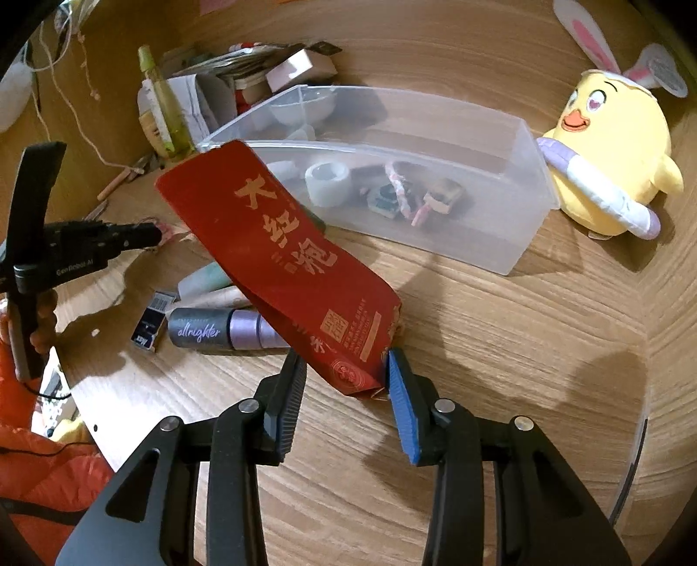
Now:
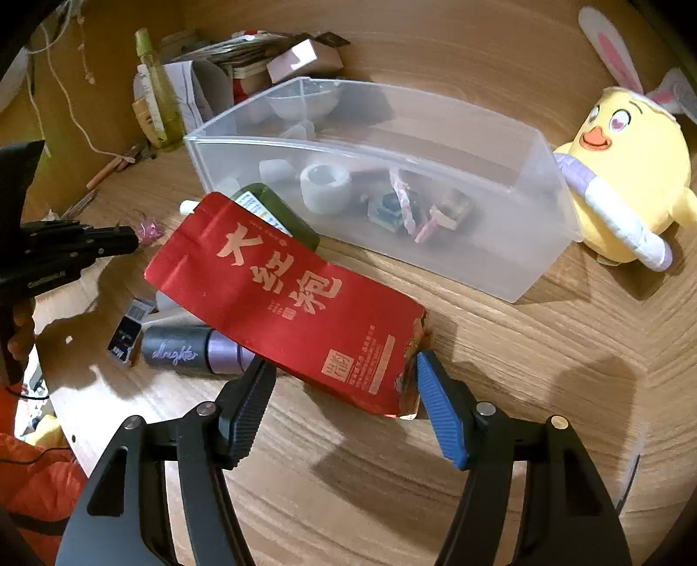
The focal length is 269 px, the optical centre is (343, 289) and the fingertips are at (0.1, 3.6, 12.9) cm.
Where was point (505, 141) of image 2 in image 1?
[491, 132]
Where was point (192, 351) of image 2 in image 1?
[215, 328]
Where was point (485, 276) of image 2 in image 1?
[477, 253]
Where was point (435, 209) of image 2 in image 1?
[428, 196]
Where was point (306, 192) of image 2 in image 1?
[311, 188]
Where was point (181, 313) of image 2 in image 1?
[204, 298]
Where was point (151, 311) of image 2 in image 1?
[173, 300]
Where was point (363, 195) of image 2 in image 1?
[363, 188]
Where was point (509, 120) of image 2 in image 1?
[494, 112]
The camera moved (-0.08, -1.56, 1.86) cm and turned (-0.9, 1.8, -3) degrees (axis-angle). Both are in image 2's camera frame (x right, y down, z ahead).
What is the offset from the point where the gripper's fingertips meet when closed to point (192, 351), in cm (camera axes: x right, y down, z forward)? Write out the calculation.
Same point in image 1: (215, 328)
Lens distortion: too large to triangulate
Depth by eye: about 11.8 cm
Right of the camera: about -7.7 cm
Down from the camera: about 3.1 cm
From the fingertips = (right, down, depth) - fingertips = (-7.7, 3.1, 11.8) - (0.1, 3.6, 12.9) = (-7.8, -0.5, -1.1) cm
Between the fingers? no
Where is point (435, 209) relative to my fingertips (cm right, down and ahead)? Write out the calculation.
Same point in image 1: (428, 196)
Lens distortion: too large to triangulate
Depth by eye: about 12.7 cm
Right of the camera: about 4.7 cm
Down from the camera: about -4.1 cm
From the fingertips = (right, down, depth) - fingertips = (4.7, -4.1, 12.7) - (0.1, 3.6, 12.9) = (4.6, -7.7, -0.2) cm
Between the fingers? no
